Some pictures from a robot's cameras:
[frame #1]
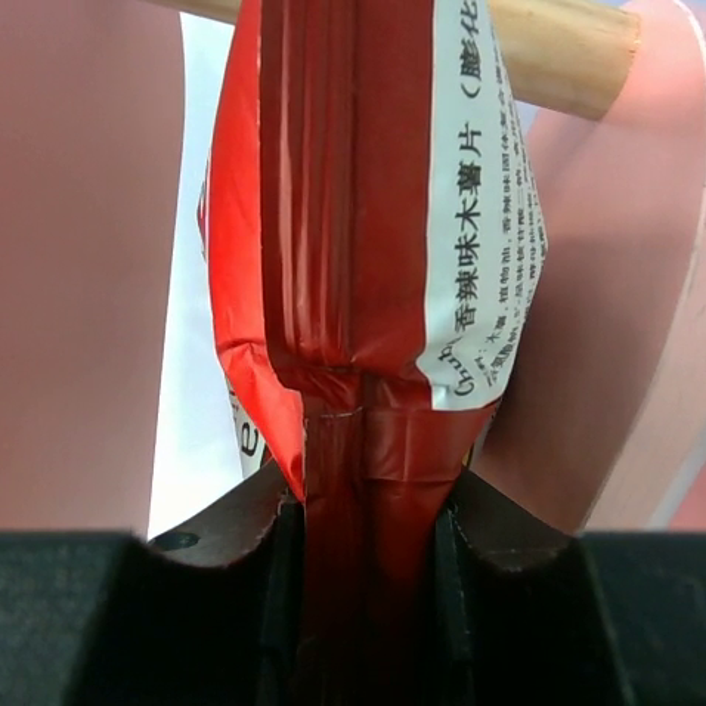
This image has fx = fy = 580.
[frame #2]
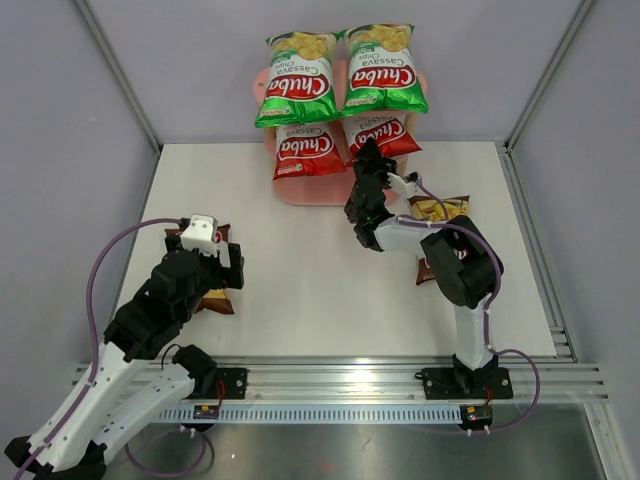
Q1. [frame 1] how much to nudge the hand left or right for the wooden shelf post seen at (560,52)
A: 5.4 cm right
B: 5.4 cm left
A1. A

